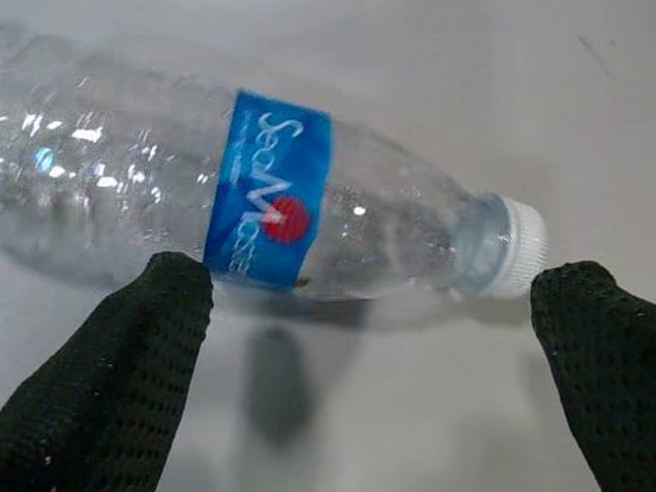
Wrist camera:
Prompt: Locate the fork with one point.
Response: Not found.

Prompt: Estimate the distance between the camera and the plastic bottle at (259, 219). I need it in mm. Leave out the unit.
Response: 117

